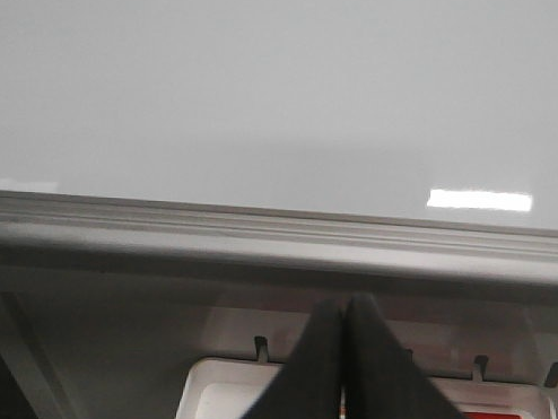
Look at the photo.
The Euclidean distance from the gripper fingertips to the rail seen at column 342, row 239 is 83 mm.
